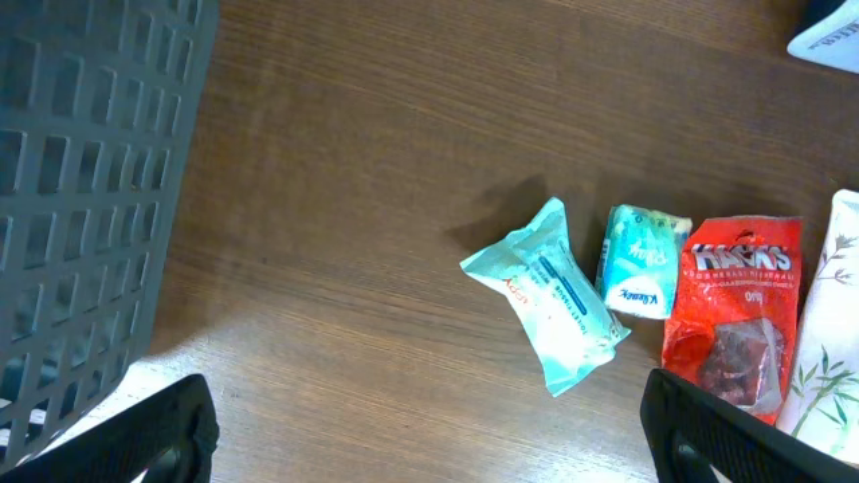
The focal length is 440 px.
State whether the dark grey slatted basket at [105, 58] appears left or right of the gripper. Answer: left
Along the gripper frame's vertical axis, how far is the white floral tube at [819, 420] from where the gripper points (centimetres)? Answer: 17.5 centimetres down
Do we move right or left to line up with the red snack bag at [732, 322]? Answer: right
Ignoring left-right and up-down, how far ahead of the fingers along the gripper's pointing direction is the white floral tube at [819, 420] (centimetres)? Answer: 14.9 centimetres
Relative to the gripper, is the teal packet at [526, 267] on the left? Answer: nope
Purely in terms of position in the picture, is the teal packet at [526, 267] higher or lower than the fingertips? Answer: higher
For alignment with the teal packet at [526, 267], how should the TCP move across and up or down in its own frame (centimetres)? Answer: 6.6 centimetres to the right; 7.6 centimetres down
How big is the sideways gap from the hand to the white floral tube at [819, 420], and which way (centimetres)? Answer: 27.5 centimetres to the right
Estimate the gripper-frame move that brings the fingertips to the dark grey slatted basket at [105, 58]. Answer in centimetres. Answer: 16.0 centimetres to the left; 6.0 centimetres up; 15.9 centimetres forward
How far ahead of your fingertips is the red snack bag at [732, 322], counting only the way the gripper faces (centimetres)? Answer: 17.9 centimetres
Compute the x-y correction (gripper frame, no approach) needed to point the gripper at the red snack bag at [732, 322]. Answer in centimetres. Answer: 21.2 centimetres to the right; 11.3 centimetres down
